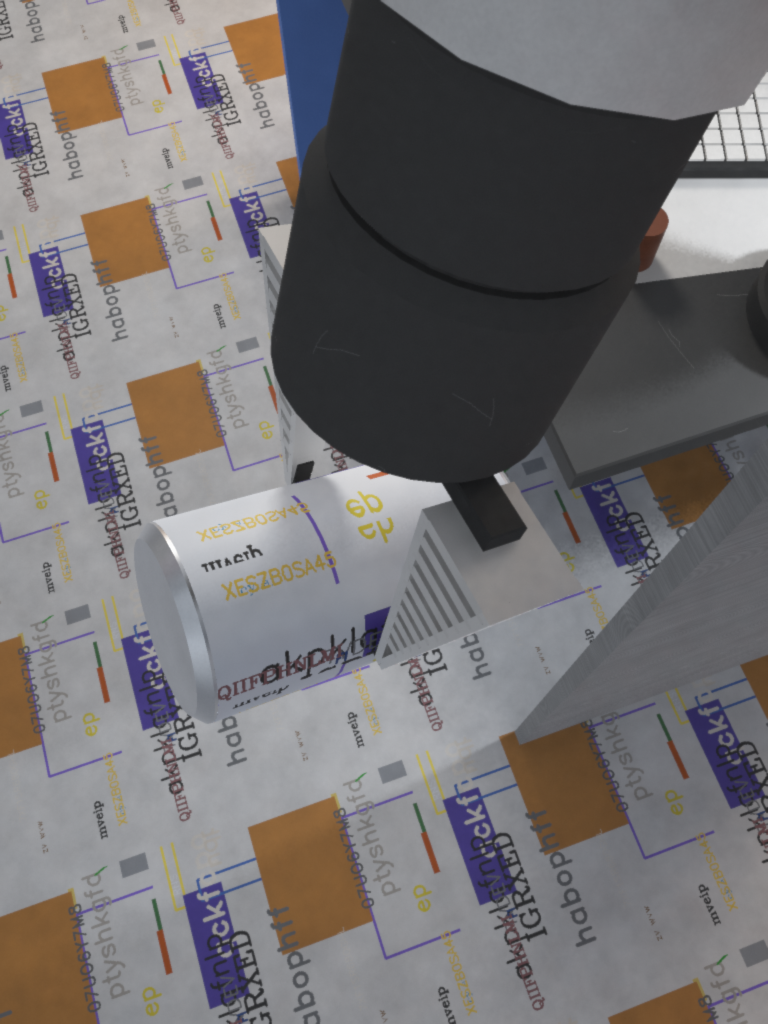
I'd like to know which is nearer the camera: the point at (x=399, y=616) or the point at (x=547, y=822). the point at (x=399, y=616)
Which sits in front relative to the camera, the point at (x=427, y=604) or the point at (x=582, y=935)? the point at (x=427, y=604)
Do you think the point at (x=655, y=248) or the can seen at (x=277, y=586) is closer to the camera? the can seen at (x=277, y=586)
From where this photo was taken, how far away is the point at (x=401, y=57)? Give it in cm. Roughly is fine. 14 centimeters
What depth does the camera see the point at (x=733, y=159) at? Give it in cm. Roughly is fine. 83 centimeters
